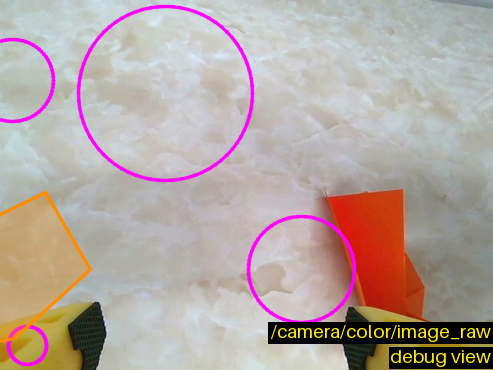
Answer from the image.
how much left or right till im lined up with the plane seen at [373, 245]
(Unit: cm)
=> right: 12.4
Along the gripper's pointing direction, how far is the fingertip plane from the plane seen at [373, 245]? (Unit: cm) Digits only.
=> 16.0
